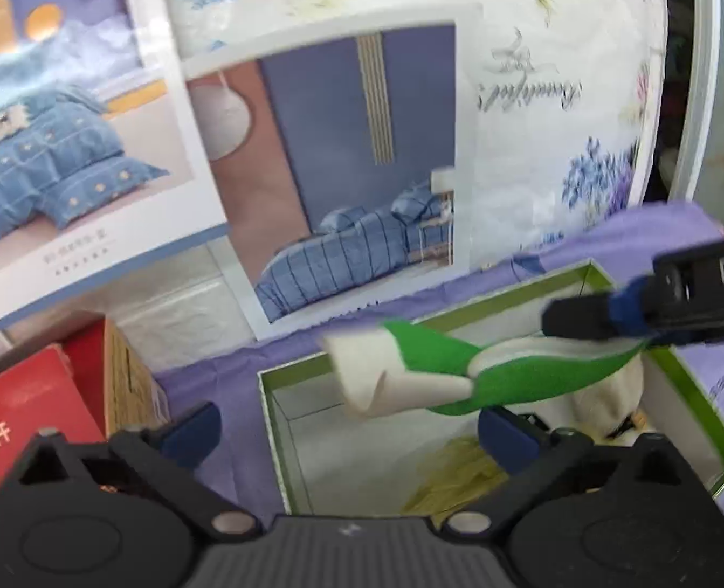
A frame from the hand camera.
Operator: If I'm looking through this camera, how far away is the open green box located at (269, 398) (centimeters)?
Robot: 25.7 cm
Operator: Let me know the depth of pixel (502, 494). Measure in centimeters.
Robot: 6.7 cm
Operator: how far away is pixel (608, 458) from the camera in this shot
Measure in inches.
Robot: 3.1 in
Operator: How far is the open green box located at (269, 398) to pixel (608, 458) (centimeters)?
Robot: 21.8 cm
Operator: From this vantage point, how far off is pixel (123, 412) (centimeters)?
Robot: 21.8 cm
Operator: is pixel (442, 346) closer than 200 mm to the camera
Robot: Yes
